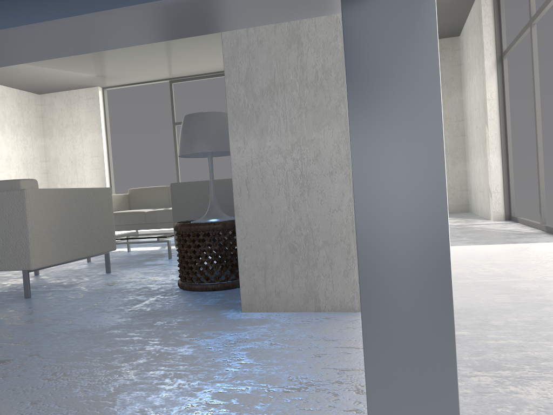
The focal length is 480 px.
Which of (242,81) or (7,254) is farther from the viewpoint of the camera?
(7,254)

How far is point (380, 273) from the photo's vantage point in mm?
546

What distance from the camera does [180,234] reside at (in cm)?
254

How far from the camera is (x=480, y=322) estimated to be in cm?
160

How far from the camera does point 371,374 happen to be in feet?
1.82

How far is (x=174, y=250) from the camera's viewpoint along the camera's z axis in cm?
446

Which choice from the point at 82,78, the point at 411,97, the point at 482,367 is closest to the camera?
the point at 411,97

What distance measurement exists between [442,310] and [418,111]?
0.73ft

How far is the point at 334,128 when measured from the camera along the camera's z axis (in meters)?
1.83

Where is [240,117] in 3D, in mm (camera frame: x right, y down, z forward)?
(-146, -361, 1924)

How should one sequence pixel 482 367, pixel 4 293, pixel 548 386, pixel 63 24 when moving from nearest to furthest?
1. pixel 63 24
2. pixel 548 386
3. pixel 482 367
4. pixel 4 293

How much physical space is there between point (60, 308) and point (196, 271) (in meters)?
0.66

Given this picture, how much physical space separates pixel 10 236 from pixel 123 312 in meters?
0.95

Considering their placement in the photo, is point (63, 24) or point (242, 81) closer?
point (63, 24)

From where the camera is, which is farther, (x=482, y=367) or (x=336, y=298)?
(x=336, y=298)

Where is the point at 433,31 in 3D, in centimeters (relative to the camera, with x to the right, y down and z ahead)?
(17, -19, 52)

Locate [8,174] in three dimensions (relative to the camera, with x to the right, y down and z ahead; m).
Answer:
(-4.33, -0.53, 7.75)

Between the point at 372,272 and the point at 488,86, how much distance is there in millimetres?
5256

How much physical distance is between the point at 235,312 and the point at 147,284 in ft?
3.23

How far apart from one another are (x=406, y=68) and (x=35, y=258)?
2.56m

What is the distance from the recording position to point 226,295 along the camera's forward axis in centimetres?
233

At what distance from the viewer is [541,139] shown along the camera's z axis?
3.99 meters

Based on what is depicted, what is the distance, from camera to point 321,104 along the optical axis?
184 cm
